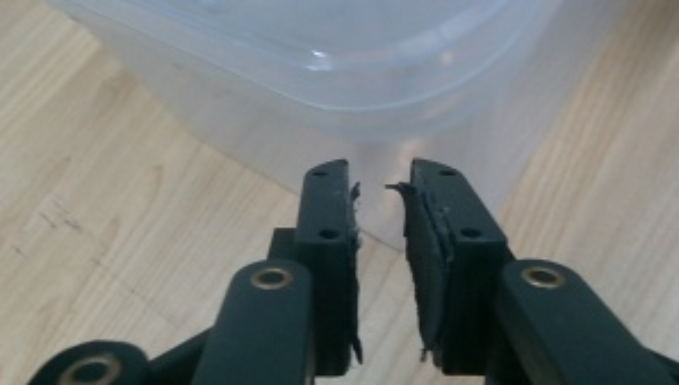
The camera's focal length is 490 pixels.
depth of the surface at [630, 240]
Tell me briefly.
17.2 cm from the camera.
What is the distance between the surface at [625, 292] and the surface at [630, 240], measured point to point? Tell me briefly.
Around 1.9 cm, point to point.
How far off is the surface at [625, 292] from whoever took this picture? Answer in a sentence.
That's 16.5 cm.
What's the 3D distance the surface at [137, 290] to the surface at [573, 140]? Tell me briefly.
Best guess: 19.4 cm.
Is the surface at [217, 142] further away from the camera than the surface at [577, 340]? Yes or no?
yes
the depth at the surface at [625, 349]? Tell me briefly.
Roughly 5.9 cm.
What is the depth value of the surface at [573, 140]? Answer in a sentence.
I'd estimate 19.5 cm.
Using depth, how far is the surface at [625, 349] from the surface at [577, 340]? Answer in a sentence.
It comes to 0.5 cm.
